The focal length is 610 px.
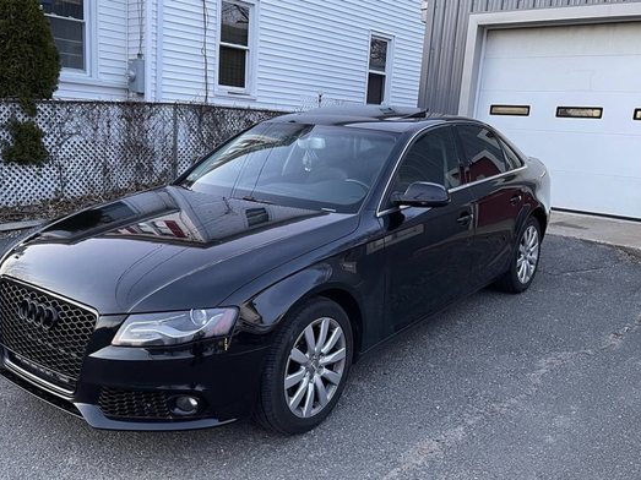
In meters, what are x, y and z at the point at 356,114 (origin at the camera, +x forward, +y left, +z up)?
(4.59, -0.27, 0.95)

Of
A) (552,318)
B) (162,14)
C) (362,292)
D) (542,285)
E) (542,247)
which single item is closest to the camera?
(362,292)

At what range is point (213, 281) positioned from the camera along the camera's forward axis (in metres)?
2.65

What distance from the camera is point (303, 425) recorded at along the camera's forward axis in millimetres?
2999

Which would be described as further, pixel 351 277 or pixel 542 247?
pixel 542 247

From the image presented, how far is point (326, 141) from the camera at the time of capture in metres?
4.12

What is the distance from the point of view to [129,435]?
9.63 ft

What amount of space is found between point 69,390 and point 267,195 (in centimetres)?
166

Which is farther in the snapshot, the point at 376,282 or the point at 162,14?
the point at 162,14

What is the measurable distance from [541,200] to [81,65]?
25.5ft

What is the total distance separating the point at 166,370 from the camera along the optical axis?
252 centimetres

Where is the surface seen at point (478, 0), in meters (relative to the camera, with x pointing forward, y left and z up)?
(9.38, -2.42, 3.66)

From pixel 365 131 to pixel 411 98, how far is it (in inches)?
511

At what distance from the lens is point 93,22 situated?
981 centimetres

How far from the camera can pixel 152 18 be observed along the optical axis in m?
9.98

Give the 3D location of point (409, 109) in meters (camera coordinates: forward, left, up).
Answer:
(4.88, -0.71, 1.04)

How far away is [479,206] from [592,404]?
1.56 meters

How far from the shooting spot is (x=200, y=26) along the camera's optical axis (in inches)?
420

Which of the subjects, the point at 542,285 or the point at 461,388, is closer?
the point at 461,388

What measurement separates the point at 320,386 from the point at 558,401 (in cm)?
148

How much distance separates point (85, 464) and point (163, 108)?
7.11 m

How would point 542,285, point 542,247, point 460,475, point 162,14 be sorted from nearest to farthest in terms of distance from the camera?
point 460,475 → point 542,285 → point 542,247 → point 162,14

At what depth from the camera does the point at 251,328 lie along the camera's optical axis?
2.65 metres
